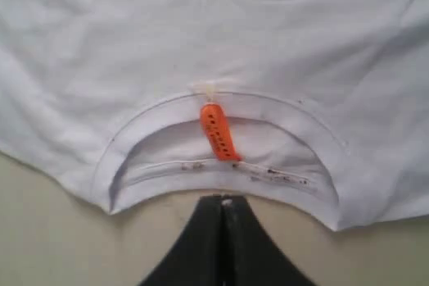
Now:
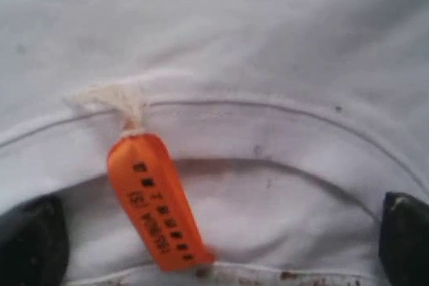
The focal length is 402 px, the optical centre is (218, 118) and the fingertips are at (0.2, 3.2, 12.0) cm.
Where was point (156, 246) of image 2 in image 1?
[215, 148]
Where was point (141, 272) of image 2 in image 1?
[210, 161]
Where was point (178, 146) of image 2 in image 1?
[228, 110]
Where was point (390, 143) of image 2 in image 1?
[323, 120]
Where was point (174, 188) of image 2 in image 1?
[224, 127]
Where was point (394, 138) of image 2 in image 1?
[324, 118]
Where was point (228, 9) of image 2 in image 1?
[256, 54]
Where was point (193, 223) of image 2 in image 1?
[231, 142]
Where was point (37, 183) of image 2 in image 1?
[173, 119]
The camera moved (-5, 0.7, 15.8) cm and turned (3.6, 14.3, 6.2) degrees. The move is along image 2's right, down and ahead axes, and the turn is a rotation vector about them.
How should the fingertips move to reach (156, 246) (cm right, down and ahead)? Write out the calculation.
Match in image 1: (215, 148)
Lens distortion: small
With the camera's turn undone = (215, 148) rotated by (-3.6, -14.3, -6.2) degrees = (117, 181)
Shift in y = 181 - 246 = -65 px
Pixels from centre = 181 - 118 = 63 px
Depth = (focal length · move down - pixels from centre · move ahead) / shift = (402 · 0.7 - 63 · 15.8) / (-65) = (281.4 - 995.4) / (-65) = -714 / (-65) = 11.0 cm
Right of the camera = (x - centre x) · depth / focal length = (156 - 218) · 11.0 / 402 = -1.7 cm
Down from the camera = (y - centre y) · depth / focal length = (246 - 118) · 11.0 / 402 = 3.5 cm
From the fingertips = (right, down, depth) - fingertips = (-1.7, 3.5, 11.0) - (0.2, 3.2, 12.0) = (-1.9, 0.3, -1.0) cm
Between the fingers? yes
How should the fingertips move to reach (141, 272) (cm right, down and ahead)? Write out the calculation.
Match in image 1: (210, 161)
Lens distortion: small
With the camera's turn undone = (210, 161) rotated by (-3.6, -14.3, -6.2) degrees = (113, 195)
Shift in y = 195 - 272 = -77 px
Pixels from centre = 195 - 118 = 77 px
Depth = (focal length · move down - pixels from centre · move ahead) / shift = (402 · 0.7 - 77 · 15.8) / (-77) = (281.4 - 1216.6) / (-77) = -935.2 / (-77) = 12.1 cm
Right of the camera = (x - centre x) · depth / focal length = (141 - 218) · 12.1 / 402 = -2.3 cm
Down from the camera = (y - centre y) · depth / focal length = (272 - 118) · 12.1 / 402 = 4.6 cm
From the fingertips = (right, down, depth) - fingertips = (-2.3, 4.6, 12.1) - (0.2, 3.2, 12.0) = (-2.5, 1.4, 0.1) cm
Between the fingers? maybe
